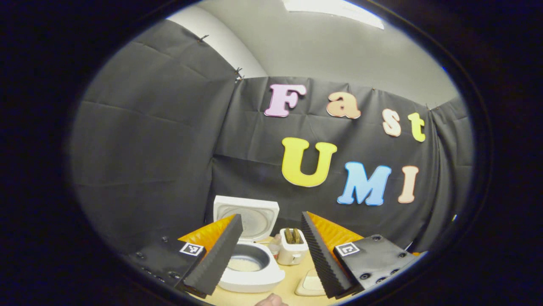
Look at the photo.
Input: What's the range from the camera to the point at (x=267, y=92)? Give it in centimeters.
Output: 107.5 cm
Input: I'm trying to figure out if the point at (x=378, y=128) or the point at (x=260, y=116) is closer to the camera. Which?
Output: The point at (x=378, y=128)
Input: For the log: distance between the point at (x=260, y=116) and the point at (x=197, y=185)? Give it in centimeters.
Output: 79.1 cm
